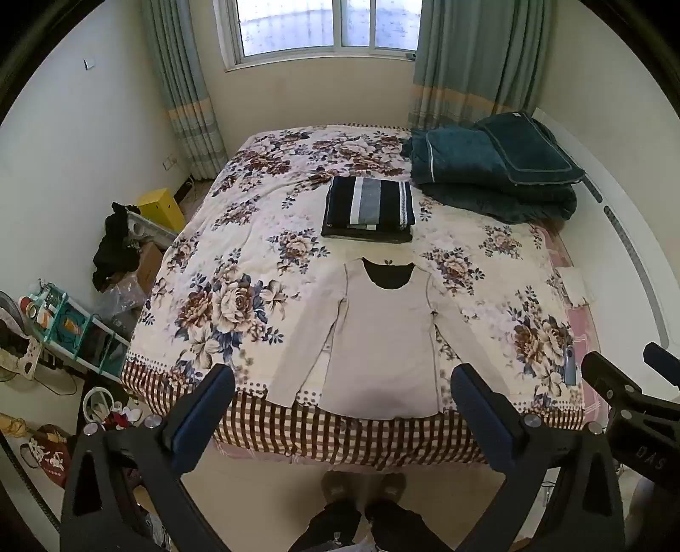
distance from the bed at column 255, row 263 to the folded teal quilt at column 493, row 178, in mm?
roughly 980 mm

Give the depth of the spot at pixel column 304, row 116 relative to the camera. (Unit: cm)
The spot at pixel column 304, row 116 sits about 158.7 cm away.

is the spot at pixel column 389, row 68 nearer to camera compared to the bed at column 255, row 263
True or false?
False.

